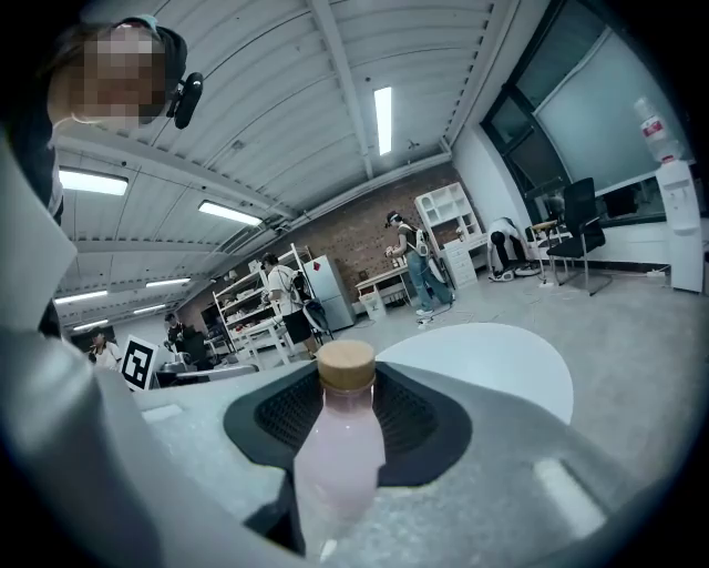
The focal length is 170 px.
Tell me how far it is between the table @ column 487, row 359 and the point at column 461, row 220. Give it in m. 3.56 m
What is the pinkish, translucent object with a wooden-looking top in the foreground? It appears to be a bottle with a cork or wooden stopper.
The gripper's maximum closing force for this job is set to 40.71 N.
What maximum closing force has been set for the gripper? The maximum closing force is set to 40.71 N.
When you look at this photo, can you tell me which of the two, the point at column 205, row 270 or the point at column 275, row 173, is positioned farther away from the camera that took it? the point at column 205, row 270
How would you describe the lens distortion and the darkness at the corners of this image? Strong fisheye distortion with dark corners.
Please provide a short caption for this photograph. A fisheye view shows a workshop-like room with several people working among shelves and furniture.
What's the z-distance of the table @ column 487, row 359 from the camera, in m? 0.30 m
